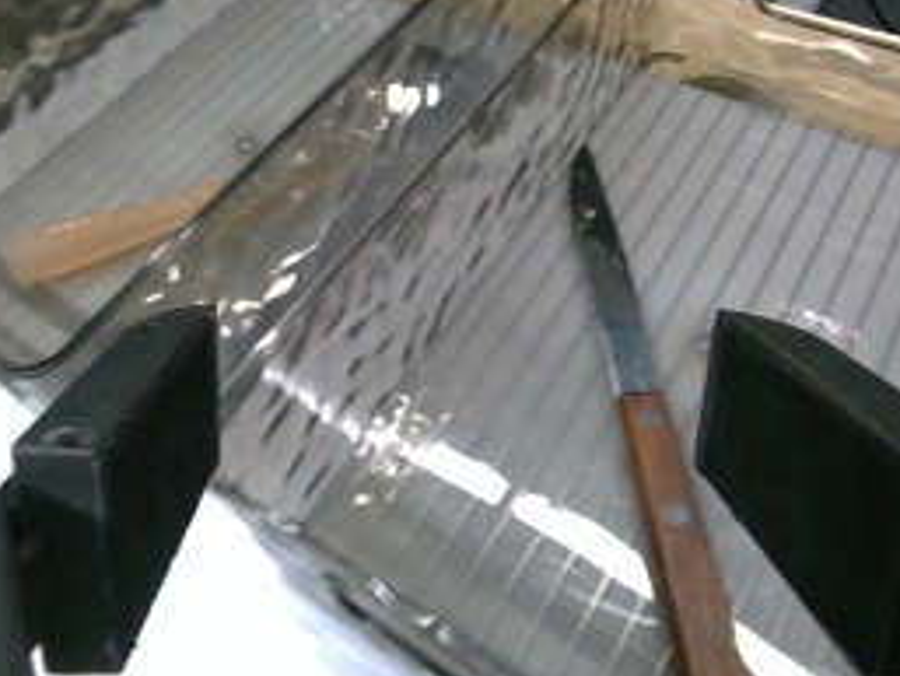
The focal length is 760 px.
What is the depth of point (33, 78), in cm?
30.2
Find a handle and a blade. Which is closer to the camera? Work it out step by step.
Handle: pixel (691, 590), depth ~ 18.8 cm
Blade: pixel (618, 313), depth ~ 24.4 cm
Depths: 18.8 < 24.4
Closer to the camera: handle
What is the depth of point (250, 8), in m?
0.367
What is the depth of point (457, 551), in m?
0.211
